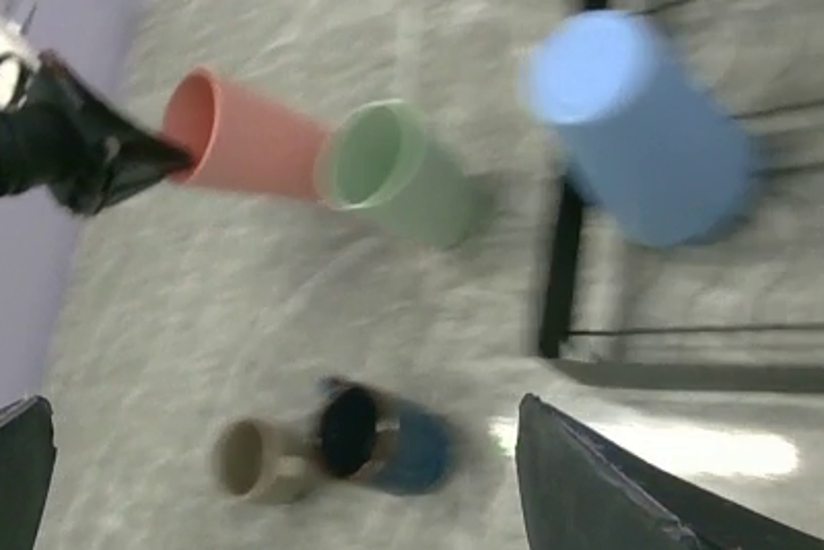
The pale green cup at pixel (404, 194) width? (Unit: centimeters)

7.2 cm

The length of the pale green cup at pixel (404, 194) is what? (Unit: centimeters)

11.2 cm

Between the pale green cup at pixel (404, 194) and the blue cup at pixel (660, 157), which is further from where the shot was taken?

The pale green cup

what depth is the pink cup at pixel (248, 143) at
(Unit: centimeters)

57.3 cm

